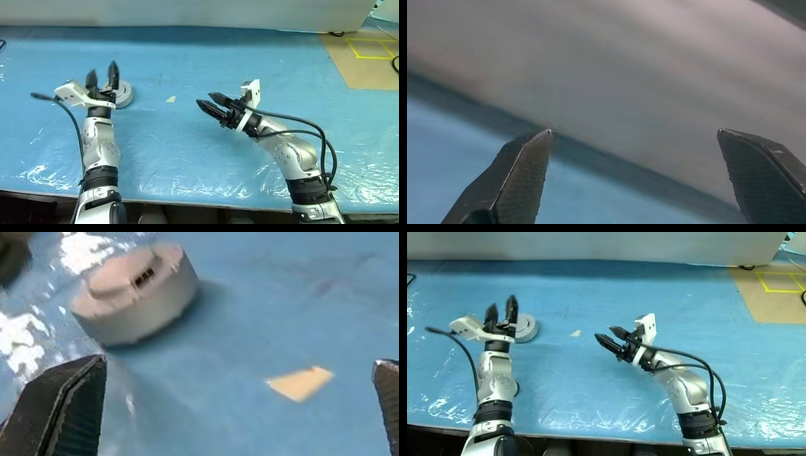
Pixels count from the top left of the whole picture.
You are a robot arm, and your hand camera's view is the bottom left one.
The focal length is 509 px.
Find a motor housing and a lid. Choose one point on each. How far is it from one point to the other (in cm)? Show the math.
Motor housing: pixel (142, 313), depth ~ 34.5 cm
Lid: pixel (126, 277), depth ~ 36.0 cm
Offset in the image plane ~ 2.8 cm
Depth offset = 36.0 - 34.5 = 1.5 cm
Total distance = sqrt(offset in the image plane**2 + depth offset**2) = sqrt(2.8**2 + 1.5**2) = 3.2 cm
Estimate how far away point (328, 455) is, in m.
0.207
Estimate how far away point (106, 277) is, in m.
0.378
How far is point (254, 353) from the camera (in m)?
0.288
